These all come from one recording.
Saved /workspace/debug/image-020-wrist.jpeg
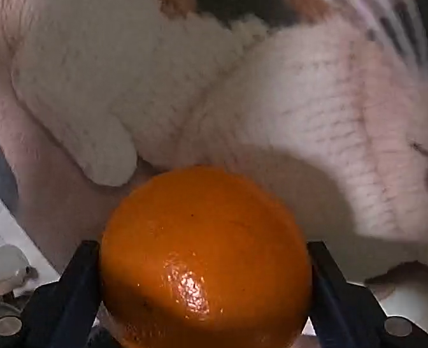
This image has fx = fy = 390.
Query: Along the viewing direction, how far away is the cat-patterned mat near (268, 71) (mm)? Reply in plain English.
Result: The cat-patterned mat near (268, 71) has a depth from the camera of 124 millimeters.
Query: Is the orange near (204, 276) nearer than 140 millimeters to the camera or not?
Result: yep
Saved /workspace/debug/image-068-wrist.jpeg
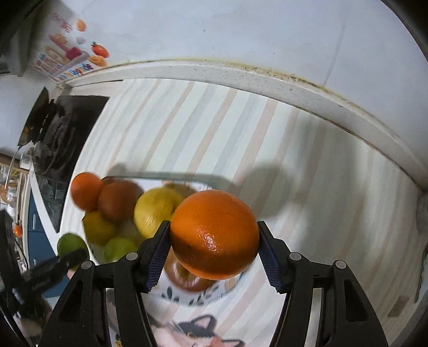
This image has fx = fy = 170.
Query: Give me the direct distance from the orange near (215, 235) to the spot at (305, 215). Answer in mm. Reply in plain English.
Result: A string stretched from the orange near (215, 235) to the spot at (305, 215) would measure 144 millimeters.
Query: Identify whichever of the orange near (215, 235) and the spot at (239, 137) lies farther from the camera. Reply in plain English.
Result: Of the orange near (215, 235) and the spot at (239, 137), the one farther from the camera is the spot at (239, 137).
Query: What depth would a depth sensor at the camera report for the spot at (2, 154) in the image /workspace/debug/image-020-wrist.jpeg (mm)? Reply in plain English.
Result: The depth of the spot at (2, 154) in the image /workspace/debug/image-020-wrist.jpeg is 163 millimeters.
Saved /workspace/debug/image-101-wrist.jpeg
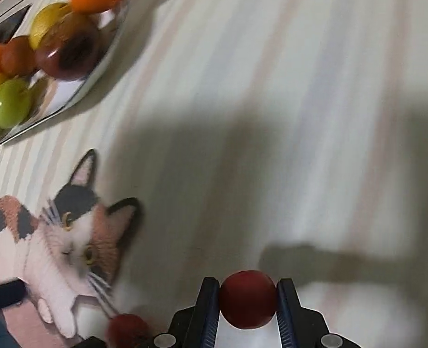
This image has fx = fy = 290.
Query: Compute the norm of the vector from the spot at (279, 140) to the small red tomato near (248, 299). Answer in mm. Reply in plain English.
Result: distance from the spot at (279, 140) to the small red tomato near (248, 299) is roughly 97 millimeters
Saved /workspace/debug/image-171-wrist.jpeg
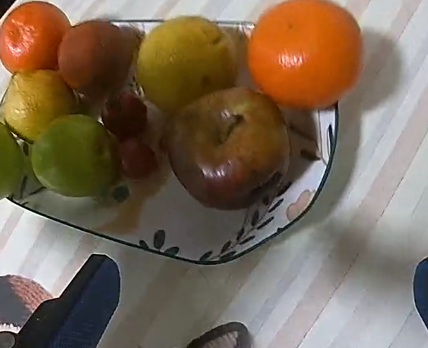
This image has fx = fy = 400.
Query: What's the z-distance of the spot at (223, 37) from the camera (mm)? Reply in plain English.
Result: From the lens, the spot at (223, 37) is about 222 millimeters away.
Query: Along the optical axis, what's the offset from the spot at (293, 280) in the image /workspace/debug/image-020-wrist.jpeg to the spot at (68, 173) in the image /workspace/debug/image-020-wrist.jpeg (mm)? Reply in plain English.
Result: Taking the spot at (293, 280) in the image /workspace/debug/image-020-wrist.jpeg as the reference, the spot at (68, 173) in the image /workspace/debug/image-020-wrist.jpeg is farther away by 56 millimeters.
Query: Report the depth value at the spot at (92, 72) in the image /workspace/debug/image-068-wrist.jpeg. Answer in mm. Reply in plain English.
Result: The spot at (92, 72) in the image /workspace/debug/image-068-wrist.jpeg lies at roughly 330 millimeters from the camera.
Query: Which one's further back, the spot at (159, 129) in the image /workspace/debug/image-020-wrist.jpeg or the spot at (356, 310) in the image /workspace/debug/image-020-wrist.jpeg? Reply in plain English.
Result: Between the spot at (159, 129) in the image /workspace/debug/image-020-wrist.jpeg and the spot at (356, 310) in the image /workspace/debug/image-020-wrist.jpeg, the object deeper in the scene is the spot at (159, 129) in the image /workspace/debug/image-020-wrist.jpeg.
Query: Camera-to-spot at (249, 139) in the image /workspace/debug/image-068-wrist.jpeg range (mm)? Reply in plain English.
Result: Looking through the camera, the spot at (249, 139) in the image /workspace/debug/image-068-wrist.jpeg is about 211 millimeters away.
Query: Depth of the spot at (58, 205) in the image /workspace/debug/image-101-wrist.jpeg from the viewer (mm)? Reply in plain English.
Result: Measured from the camera, the spot at (58, 205) in the image /workspace/debug/image-101-wrist.jpeg is 230 millimeters away.
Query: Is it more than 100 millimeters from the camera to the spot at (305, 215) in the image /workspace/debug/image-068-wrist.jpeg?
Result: yep
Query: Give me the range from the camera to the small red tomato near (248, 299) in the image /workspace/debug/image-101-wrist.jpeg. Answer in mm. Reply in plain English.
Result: From the lens, the small red tomato near (248, 299) in the image /workspace/debug/image-101-wrist.jpeg is about 107 millimeters away.
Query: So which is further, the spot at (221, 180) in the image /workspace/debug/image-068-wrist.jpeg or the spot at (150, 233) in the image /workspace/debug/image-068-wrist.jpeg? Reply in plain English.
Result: Between the spot at (221, 180) in the image /workspace/debug/image-068-wrist.jpeg and the spot at (150, 233) in the image /workspace/debug/image-068-wrist.jpeg, the one lying at greater depth is the spot at (221, 180) in the image /workspace/debug/image-068-wrist.jpeg.
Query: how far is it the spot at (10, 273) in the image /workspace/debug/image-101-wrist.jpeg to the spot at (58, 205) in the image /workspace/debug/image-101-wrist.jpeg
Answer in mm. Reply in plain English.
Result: The estimated distance from the spot at (58, 205) in the image /workspace/debug/image-101-wrist.jpeg to the spot at (10, 273) in the image /workspace/debug/image-101-wrist.jpeg is 121 millimeters.
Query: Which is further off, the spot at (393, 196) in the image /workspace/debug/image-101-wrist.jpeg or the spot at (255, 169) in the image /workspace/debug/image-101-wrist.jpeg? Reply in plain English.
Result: Of the spot at (393, 196) in the image /workspace/debug/image-101-wrist.jpeg and the spot at (255, 169) in the image /workspace/debug/image-101-wrist.jpeg, the more distant from the viewpoint is the spot at (255, 169) in the image /workspace/debug/image-101-wrist.jpeg.
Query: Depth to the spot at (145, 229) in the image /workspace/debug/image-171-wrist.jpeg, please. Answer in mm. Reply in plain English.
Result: The camera's distance to the spot at (145, 229) in the image /workspace/debug/image-171-wrist.jpeg comes out to 239 millimeters.
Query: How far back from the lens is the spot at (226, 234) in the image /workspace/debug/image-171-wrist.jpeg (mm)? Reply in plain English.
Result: Along the camera's viewing axis, the spot at (226, 234) in the image /workspace/debug/image-171-wrist.jpeg is 224 millimeters out.
